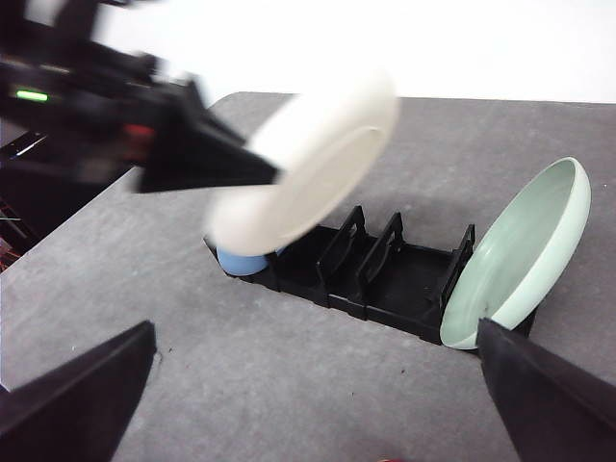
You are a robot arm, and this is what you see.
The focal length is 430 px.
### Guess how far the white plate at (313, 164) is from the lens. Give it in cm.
roughly 32.0 centimetres

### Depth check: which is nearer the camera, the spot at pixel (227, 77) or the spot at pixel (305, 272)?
the spot at pixel (305, 272)

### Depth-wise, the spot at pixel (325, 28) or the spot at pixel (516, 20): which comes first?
the spot at pixel (516, 20)

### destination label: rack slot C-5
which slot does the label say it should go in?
the label says it should go in slot C-5.

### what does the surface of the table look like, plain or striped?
plain with faint speckles

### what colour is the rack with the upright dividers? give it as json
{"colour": "black"}

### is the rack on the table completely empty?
no, it isn't

